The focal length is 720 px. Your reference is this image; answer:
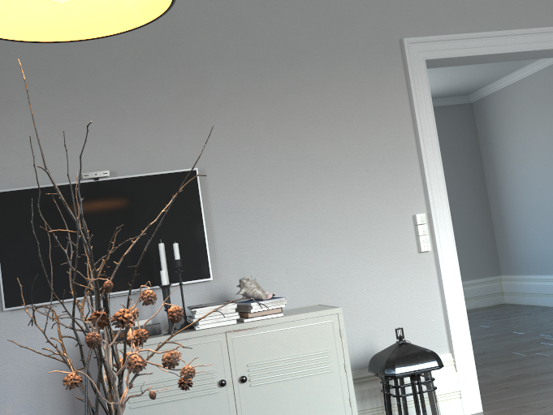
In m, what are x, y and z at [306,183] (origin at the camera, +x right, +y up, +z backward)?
(0.17, 0.14, -4.05)

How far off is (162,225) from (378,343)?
137 cm

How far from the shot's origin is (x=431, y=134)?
4.23 meters

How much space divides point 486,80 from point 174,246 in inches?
244

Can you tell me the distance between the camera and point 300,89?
410 cm

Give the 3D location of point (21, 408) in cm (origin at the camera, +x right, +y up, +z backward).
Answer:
(-128, -101, -361)

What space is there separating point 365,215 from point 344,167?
297mm

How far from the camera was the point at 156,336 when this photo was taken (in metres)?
3.35

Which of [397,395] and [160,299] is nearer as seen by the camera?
[397,395]

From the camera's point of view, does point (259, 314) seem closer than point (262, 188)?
Yes

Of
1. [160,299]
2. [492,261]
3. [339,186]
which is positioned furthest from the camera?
[492,261]

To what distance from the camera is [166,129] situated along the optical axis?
3.90 metres

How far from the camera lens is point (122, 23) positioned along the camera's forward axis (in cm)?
179

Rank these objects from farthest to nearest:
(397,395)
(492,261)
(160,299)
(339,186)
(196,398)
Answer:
(492,261) > (339,186) > (160,299) > (397,395) > (196,398)

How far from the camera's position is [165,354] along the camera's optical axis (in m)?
1.34

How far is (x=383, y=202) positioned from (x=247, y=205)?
798 mm

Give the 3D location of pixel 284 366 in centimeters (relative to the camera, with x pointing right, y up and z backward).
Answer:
(4, -75, -340)

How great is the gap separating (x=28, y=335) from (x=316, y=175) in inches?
68.9

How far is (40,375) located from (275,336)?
1.24 m

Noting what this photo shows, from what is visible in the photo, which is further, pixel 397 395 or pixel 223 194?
pixel 223 194

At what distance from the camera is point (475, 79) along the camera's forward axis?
8499mm

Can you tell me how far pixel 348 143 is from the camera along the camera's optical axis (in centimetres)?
413

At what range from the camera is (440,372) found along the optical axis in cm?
410
